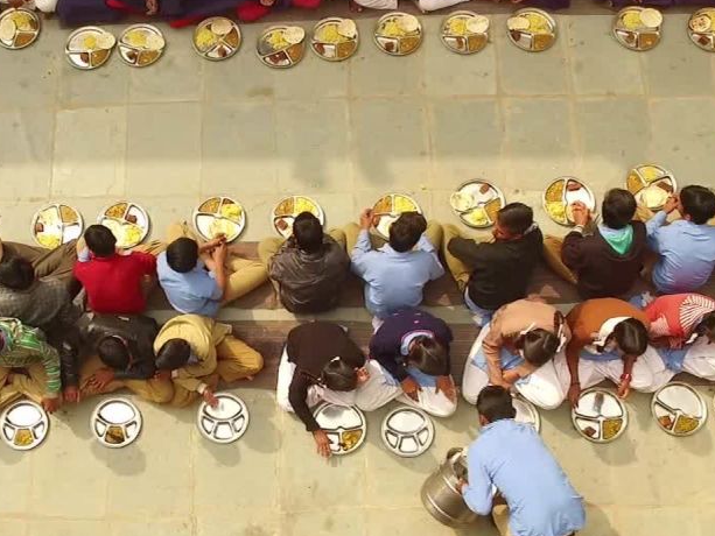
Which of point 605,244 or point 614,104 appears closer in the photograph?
point 605,244

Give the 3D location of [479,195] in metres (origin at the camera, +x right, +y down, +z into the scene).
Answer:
(0.94, -0.57, 7.39)

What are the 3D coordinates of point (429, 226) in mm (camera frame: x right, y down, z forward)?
(523, -306, 6956)

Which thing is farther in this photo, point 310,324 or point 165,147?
point 165,147

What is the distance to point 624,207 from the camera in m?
6.41

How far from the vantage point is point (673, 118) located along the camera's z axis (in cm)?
779

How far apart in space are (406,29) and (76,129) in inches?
113

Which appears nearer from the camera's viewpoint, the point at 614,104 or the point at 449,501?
the point at 449,501

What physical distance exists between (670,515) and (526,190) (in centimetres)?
261

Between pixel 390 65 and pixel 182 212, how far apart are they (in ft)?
7.01

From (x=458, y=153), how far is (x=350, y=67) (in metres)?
1.16

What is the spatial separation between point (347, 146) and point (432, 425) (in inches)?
92.4

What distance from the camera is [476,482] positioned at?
5886 mm

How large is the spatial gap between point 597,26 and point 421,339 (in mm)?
3488

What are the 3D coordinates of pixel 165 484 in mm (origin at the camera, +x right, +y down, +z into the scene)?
(-1396, 1570, 6489)

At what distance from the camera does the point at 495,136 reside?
7616mm

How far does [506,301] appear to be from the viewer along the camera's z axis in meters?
6.74

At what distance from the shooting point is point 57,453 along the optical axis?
21.3ft

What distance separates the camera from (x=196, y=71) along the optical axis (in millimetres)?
7628

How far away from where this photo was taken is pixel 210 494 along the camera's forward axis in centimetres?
648

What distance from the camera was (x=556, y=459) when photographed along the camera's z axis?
6.79 metres
